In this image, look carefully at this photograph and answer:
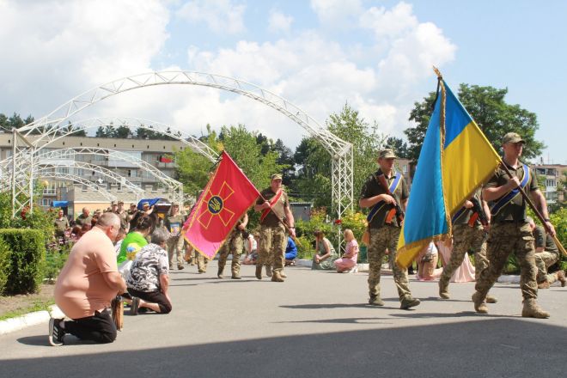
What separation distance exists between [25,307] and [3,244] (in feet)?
4.31

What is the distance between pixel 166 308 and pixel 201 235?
6.21 m

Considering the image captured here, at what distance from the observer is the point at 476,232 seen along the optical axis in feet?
36.1

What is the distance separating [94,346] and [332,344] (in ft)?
7.92

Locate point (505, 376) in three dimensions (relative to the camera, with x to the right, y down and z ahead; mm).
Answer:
(1645, 1390, 5406)

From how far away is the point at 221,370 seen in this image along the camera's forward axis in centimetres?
590

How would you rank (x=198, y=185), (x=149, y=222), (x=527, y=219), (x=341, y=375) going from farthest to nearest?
(x=198, y=185), (x=149, y=222), (x=527, y=219), (x=341, y=375)

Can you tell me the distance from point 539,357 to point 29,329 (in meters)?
5.81

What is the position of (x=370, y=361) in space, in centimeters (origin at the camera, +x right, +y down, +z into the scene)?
(73, 144, 611)

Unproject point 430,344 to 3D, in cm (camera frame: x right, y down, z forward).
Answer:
(137, 145, 677)

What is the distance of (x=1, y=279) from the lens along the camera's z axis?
427 inches

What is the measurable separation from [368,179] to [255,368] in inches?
187

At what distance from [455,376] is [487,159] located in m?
3.86

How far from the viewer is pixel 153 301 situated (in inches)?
392

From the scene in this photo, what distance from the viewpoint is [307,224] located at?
95.7ft

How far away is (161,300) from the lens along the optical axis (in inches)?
392

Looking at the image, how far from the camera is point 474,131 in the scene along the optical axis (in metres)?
8.98

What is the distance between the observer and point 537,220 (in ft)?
53.3

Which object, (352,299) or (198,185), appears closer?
(352,299)

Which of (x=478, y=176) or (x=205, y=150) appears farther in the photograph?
(x=205, y=150)

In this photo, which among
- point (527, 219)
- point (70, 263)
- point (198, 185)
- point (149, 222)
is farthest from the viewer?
point (198, 185)

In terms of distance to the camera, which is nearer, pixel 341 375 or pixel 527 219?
pixel 341 375

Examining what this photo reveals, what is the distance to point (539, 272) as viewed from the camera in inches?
516
